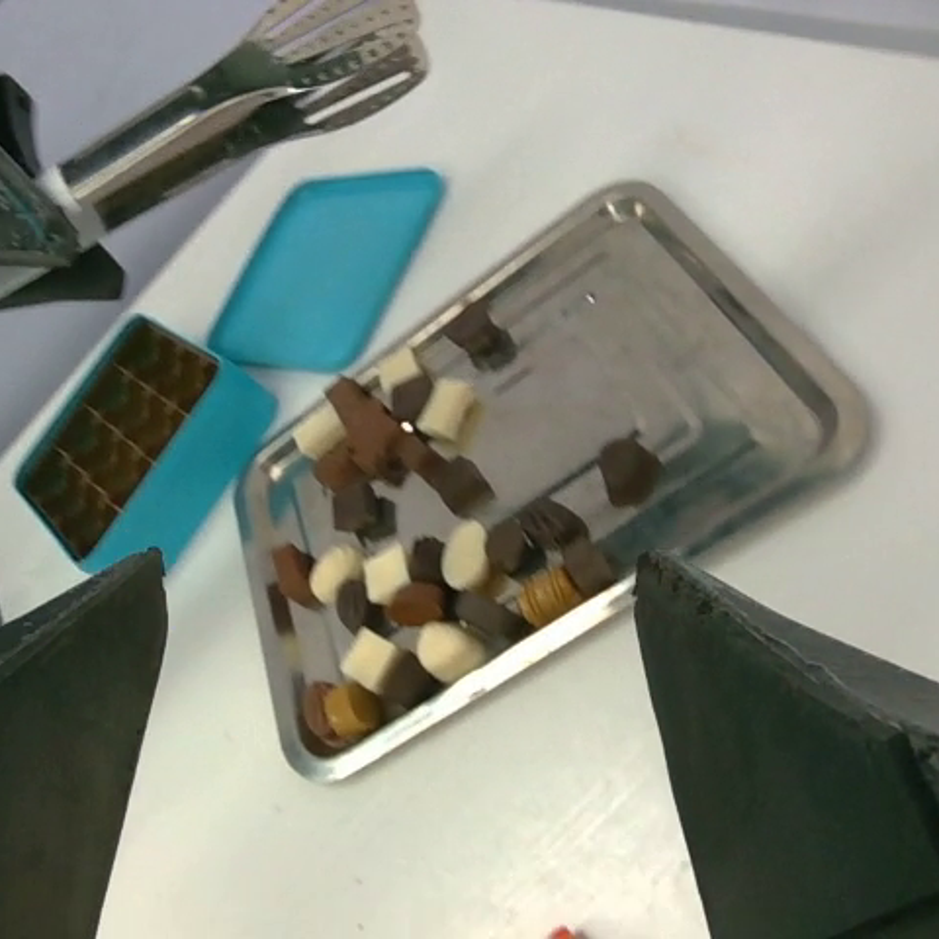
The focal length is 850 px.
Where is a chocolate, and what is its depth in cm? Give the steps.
Location: (632, 468)
Endpoints: (629, 439), (629, 505)
Span in the image = 505 - 439 = 66 px
True span ~ 3.4 cm
Distance from the camera = focal length * true span / span in the image = 850 * 3.4 / 66 = 43.8 cm
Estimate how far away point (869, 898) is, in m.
0.074
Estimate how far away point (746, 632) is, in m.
0.103
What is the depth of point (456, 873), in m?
0.395
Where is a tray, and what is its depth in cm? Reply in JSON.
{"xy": [662, 357], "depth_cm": 46.4}
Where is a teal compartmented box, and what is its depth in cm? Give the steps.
Location: (137, 460)
Endpoints: (69, 553), (213, 355)
Span in the image = sqrt((213 - 69)**2 + (553 - 355)**2) = 245 px
True span ~ 17.9 cm
Distance from the camera = focal length * true span / span in the image = 850 * 17.9 / 245 = 62.1 cm
